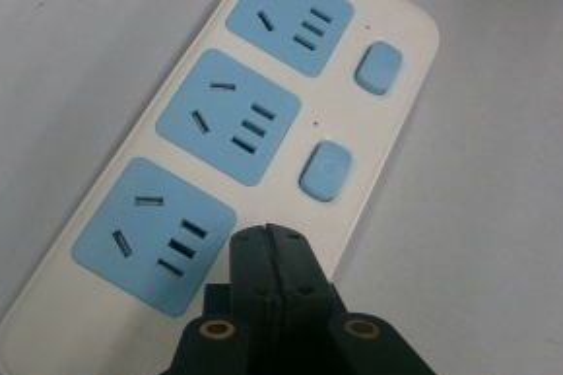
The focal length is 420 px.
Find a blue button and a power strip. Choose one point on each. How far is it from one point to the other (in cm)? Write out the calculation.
Blue button: pixel (323, 177), depth ≈ 12.5 cm
Power strip: pixel (257, 144), depth ≈ 12.5 cm
Gap in the image plane ≈ 2.2 cm
Depth gap = 12.5 − 12.5 = 0.0 cm
Total distance = √(gap in the image plane² + depth gap²) = √(2.2² + 0.0²) = 2.2 cm
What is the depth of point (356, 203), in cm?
12.7
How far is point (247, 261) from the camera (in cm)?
8.6
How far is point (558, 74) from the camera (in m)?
0.185
